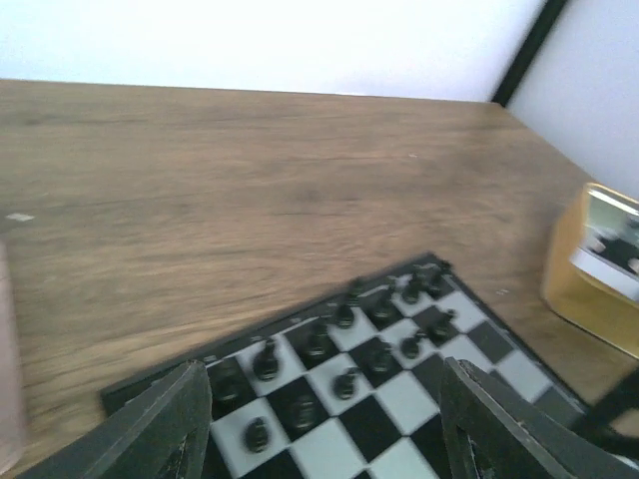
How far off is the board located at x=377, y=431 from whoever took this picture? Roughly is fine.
23 cm

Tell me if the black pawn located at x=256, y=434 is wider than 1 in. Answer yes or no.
No

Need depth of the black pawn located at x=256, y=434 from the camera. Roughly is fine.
21 cm

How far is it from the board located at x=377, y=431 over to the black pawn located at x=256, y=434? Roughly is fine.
7 cm

